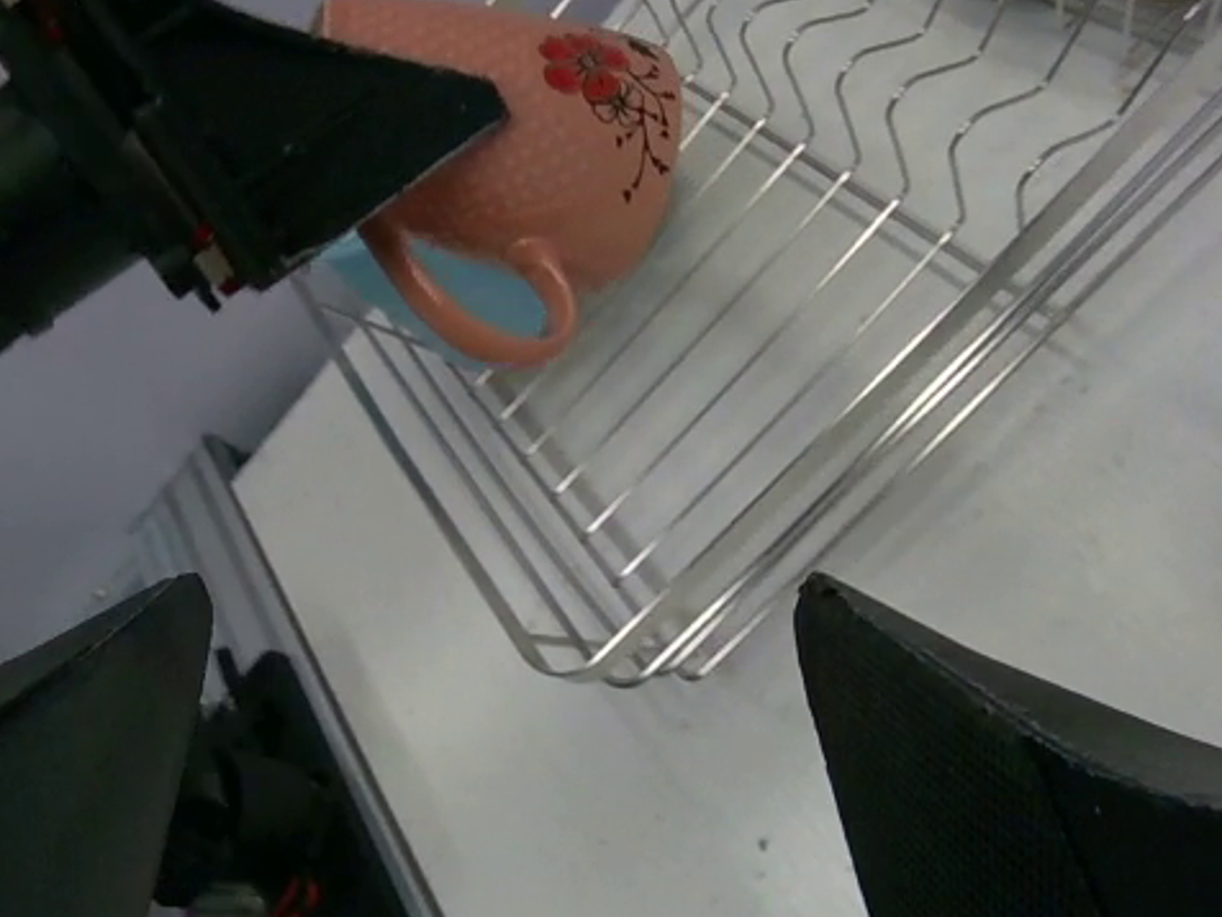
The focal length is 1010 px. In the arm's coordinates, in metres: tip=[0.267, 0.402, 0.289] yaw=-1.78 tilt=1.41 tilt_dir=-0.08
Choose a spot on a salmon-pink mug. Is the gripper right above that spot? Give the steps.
Salmon-pink mug: at (524, 150)
Where the gripper would land: (984, 815)
Error right in the picture ~ -0.037 m
Error up in the picture ~ 0.155 m
Picture right, in the arm's axes = (cos(yaw), sin(yaw)) = (cos(-1.78), sin(-1.78)) = (-0.208, -0.978)
Picture up, in the arm's axes = (-sin(yaw), cos(yaw)) = (0.978, -0.208)
Move = error right * picture right + error up * picture up = -0.037 * (-0.208, -0.978) + 0.155 * (0.978, -0.208) = (0.159, 0.004) m
New position = tip + move = (0.267, 0.402) + (0.159, 0.004) = (0.426, 0.406) m
Length of the move = sqrt(0.159**2 + 0.004**2) = 0.159 m
Lined up (within 0.02 m)? 0.159 >= 0.02, so no
